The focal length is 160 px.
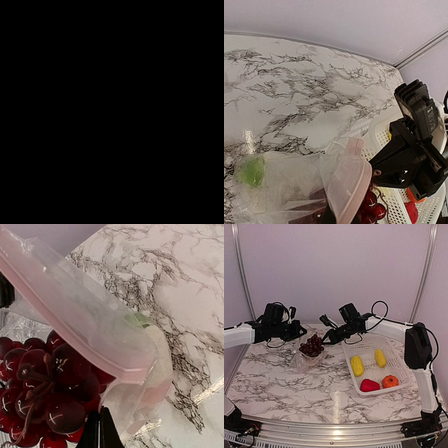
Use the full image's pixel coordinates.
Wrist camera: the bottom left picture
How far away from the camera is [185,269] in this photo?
25.6 centimetres

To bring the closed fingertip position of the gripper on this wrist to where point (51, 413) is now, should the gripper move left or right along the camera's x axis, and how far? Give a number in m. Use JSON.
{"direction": "left", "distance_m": 0.021}

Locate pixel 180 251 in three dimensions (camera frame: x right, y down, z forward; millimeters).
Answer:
(141, -166, 273)

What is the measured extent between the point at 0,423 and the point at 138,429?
0.18 metres

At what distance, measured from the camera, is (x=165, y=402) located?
0.20 meters

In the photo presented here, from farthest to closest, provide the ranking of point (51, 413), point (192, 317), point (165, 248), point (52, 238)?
point (52, 238), point (165, 248), point (192, 317), point (51, 413)

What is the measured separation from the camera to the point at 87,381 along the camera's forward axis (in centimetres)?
8.8

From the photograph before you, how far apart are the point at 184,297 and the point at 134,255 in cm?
15.7

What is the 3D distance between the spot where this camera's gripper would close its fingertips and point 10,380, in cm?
6.6

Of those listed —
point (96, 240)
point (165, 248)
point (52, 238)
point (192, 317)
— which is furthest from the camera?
point (52, 238)

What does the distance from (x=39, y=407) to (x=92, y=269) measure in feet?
1.16

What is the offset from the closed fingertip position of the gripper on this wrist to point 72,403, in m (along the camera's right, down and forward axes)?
(-0.011, -0.015, -0.016)

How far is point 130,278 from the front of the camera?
304 mm

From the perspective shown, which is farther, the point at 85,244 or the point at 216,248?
the point at 85,244

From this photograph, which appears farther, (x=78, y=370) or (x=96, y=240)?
(x=96, y=240)

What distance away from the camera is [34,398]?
0.248 ft

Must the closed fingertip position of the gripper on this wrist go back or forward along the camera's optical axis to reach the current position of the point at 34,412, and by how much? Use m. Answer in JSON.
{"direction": "back", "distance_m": 0.018}

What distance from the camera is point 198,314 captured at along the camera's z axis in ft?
0.73

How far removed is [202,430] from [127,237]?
0.43m

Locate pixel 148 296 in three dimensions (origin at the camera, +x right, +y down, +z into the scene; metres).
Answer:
(0.064, -0.069, 0.273)

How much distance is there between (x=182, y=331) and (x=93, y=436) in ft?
0.67

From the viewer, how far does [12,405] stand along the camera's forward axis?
8.2 cm

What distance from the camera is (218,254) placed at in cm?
23.3

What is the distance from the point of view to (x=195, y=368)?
0.654ft

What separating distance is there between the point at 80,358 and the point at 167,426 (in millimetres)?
176

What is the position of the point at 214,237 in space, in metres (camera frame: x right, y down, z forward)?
(0.221, -0.202, 0.247)

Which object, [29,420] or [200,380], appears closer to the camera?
[29,420]
